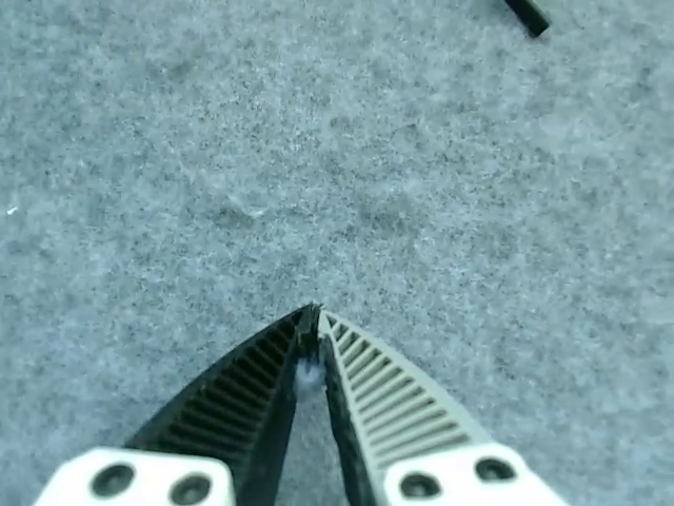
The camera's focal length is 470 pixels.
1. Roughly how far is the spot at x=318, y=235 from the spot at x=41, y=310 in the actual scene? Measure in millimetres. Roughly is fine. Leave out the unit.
87
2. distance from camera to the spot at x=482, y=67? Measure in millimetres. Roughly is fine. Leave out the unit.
139
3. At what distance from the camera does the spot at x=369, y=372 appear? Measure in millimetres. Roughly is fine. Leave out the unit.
111
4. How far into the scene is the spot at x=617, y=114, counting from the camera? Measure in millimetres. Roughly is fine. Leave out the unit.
137
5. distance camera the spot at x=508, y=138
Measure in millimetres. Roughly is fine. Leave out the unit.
137
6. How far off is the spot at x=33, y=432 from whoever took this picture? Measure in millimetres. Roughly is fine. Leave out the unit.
139
